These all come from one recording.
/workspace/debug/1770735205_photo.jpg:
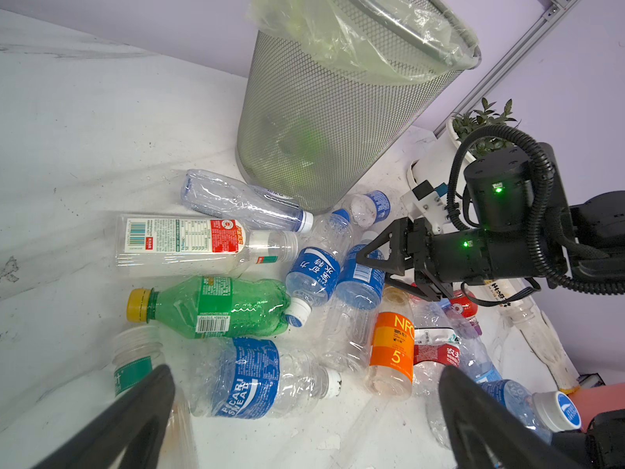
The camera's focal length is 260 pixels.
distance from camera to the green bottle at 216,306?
approx. 26.3 centimetres
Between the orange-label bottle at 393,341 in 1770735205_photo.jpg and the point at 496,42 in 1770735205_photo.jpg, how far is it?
approx. 80.1 centimetres
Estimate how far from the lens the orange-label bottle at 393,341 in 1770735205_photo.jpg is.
approx. 31.7 centimetres
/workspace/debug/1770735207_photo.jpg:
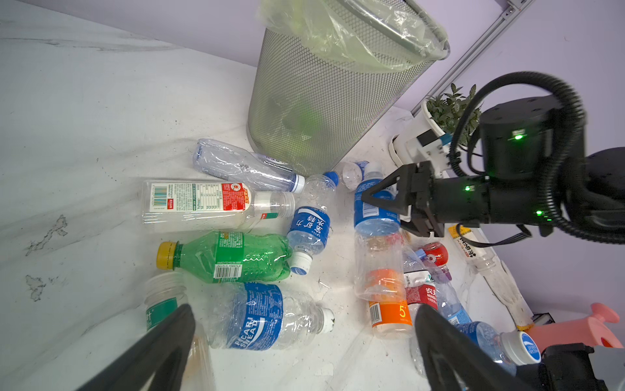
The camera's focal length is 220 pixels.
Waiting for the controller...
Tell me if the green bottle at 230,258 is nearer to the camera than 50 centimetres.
yes
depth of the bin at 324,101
approx. 30.0 centimetres
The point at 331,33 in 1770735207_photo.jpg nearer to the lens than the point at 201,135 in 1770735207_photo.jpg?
yes
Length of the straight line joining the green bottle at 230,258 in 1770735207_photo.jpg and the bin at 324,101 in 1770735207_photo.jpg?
approx. 22.5 centimetres
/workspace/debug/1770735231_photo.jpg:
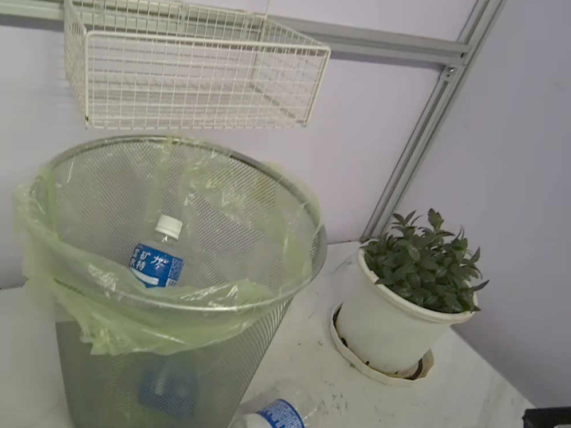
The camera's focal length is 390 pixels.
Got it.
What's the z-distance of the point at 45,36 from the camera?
approx. 42.2 centimetres
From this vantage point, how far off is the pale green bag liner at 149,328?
approx. 23.8 centimetres
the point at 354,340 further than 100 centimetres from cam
no
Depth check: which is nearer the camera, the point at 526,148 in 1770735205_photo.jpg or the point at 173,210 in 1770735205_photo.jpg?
the point at 526,148 in 1770735205_photo.jpg
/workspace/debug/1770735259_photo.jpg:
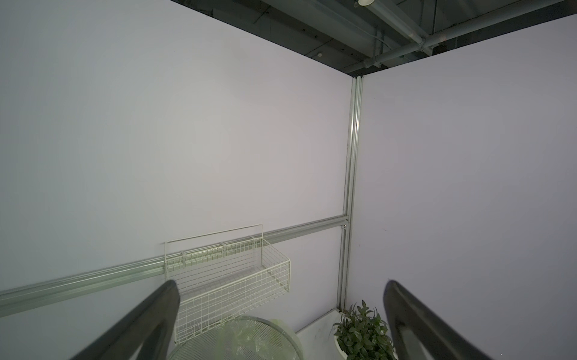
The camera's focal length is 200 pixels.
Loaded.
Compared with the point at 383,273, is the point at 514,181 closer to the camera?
yes
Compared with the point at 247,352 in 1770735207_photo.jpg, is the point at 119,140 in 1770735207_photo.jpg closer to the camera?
no
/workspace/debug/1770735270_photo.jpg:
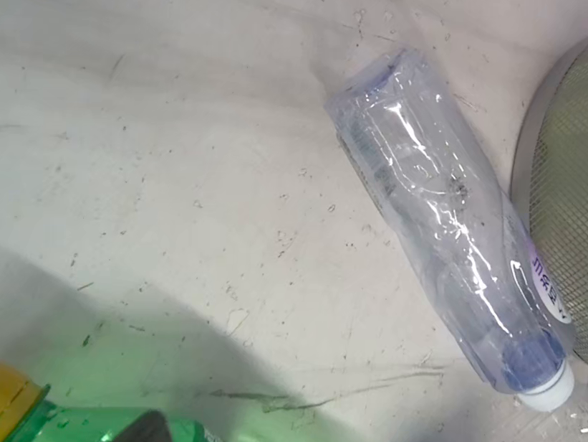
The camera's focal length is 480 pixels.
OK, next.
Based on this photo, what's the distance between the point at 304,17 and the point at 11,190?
approx. 12.7 centimetres
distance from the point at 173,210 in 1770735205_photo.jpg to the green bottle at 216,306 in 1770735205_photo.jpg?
approx. 16.4 centimetres
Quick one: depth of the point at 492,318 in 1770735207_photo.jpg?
approx. 49.8 centimetres
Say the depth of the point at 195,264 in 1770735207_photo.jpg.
approx. 26.0 centimetres
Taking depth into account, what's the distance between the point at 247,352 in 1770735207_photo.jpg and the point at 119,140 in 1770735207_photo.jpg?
approx. 34.2 centimetres
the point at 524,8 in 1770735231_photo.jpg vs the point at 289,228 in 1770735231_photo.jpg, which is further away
the point at 524,8 in 1770735231_photo.jpg
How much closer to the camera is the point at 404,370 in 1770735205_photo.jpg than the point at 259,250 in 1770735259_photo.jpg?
35.0 centimetres
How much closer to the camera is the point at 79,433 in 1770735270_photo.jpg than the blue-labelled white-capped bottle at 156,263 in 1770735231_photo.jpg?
19.3 centimetres
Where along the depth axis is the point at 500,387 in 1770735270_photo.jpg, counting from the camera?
approx. 23.4 centimetres
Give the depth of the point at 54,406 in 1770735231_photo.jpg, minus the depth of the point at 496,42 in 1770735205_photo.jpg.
-28.3 centimetres
